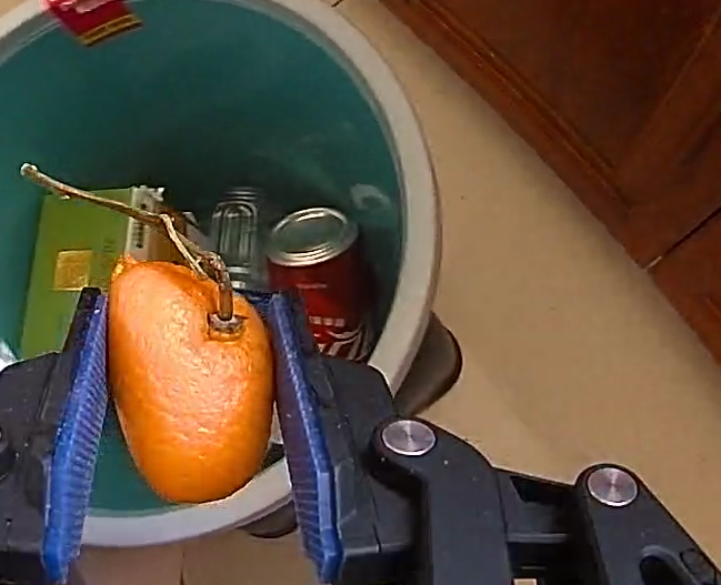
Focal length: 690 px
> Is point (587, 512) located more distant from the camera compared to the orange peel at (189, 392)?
no
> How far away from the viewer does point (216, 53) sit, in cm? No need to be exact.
29 cm
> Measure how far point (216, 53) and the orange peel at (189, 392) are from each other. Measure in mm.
230 mm
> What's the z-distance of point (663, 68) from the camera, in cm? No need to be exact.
37 cm
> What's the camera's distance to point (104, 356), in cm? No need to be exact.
11 cm
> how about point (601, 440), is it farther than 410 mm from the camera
yes
